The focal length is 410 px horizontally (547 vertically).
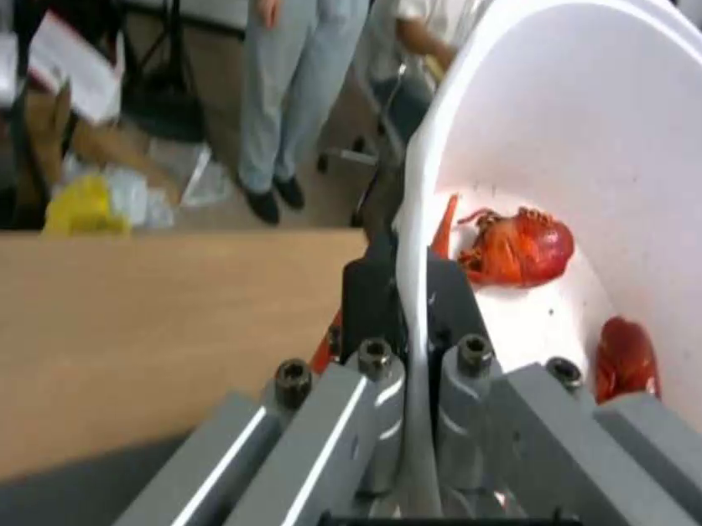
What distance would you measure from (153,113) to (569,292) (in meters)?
1.950

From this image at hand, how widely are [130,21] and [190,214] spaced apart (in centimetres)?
121.4

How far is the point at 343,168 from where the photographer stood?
7.593ft

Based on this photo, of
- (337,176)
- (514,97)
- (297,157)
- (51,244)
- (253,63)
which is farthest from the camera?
(337,176)

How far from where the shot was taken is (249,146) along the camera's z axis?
67.11 inches

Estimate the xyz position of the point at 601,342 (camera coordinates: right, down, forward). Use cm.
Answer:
(14.1, 3.4, 22.5)

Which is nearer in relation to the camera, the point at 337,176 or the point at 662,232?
the point at 662,232

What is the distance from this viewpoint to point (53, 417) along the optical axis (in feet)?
1.457

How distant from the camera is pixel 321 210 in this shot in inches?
80.85

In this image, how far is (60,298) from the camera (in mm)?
516

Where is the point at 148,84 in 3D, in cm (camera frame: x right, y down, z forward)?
(-95.3, -63.7, 192.3)

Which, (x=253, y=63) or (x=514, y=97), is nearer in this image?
(x=514, y=97)

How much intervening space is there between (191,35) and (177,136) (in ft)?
3.134

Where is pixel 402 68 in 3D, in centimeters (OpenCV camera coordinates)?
(22.3, -63.7, 175.3)

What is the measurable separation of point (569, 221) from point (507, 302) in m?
0.062

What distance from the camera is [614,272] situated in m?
0.237

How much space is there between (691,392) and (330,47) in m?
1.514

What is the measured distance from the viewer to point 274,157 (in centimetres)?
176.7

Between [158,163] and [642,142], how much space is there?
1.776 meters

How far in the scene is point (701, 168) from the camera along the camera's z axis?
0.203 meters

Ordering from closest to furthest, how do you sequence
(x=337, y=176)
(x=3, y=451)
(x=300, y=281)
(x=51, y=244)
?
(x=3, y=451), (x=51, y=244), (x=300, y=281), (x=337, y=176)

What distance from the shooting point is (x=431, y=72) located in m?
1.555

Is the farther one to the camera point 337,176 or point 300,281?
point 337,176
